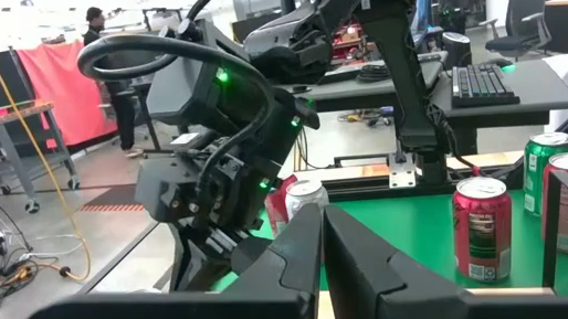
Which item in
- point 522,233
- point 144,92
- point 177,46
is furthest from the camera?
point 144,92

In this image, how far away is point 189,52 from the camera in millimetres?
213

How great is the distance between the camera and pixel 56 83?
488.6 cm

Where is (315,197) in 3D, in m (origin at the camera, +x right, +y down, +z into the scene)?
(0.046, 0.055, 0.524)

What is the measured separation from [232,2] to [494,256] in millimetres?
5464

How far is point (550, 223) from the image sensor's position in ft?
1.135

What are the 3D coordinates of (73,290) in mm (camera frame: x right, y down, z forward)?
(-1287, 804, 2189)

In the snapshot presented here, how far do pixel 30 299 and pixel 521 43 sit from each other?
4.663 meters

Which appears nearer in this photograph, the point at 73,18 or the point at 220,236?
the point at 220,236

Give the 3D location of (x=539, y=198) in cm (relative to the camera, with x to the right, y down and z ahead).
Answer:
(38.2, 5.8, 52.5)

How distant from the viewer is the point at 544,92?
90.8 cm

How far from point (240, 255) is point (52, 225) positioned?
11.780 feet

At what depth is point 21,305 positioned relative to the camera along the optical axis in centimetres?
216.1

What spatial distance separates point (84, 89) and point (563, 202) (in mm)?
5741

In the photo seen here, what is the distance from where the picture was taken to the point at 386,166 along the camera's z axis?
2.731 feet

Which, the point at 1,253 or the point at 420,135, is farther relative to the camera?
the point at 1,253

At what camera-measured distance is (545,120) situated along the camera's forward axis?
0.848m

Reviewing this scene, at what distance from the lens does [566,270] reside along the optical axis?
0.435m

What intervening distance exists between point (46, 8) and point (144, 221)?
379.0 centimetres

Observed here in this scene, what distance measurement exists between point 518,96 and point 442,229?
55.9 cm

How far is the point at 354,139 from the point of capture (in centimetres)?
346.7

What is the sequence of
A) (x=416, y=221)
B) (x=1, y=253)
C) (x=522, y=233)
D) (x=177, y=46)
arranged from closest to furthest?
(x=177, y=46) → (x=522, y=233) → (x=416, y=221) → (x=1, y=253)

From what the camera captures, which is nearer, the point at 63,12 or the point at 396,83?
the point at 396,83
